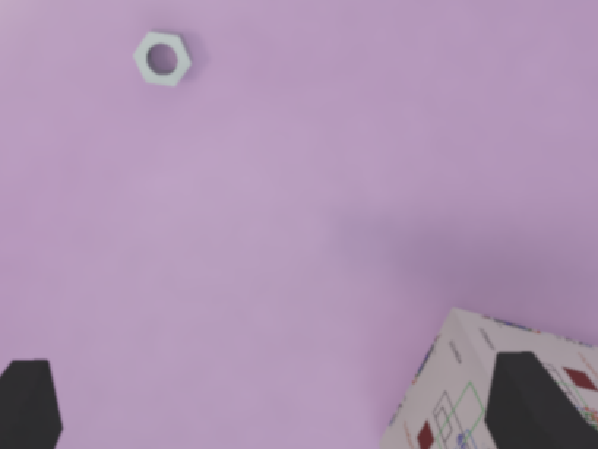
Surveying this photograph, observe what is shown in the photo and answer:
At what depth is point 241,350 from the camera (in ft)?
0.951

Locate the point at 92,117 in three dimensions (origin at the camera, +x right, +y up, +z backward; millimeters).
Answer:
(-86, 44, -231)

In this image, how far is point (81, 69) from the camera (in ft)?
0.729

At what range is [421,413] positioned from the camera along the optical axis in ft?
0.938

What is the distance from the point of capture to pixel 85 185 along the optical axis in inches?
9.63

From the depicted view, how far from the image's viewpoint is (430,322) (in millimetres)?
289

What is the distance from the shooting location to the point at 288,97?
23.3 centimetres

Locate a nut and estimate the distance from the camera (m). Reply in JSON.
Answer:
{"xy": [148, 65], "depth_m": 0.215}

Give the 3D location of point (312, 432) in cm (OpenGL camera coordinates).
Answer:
(0.7, -11.4, -31.8)

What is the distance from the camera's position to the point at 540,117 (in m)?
0.244

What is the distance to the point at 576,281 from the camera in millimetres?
283
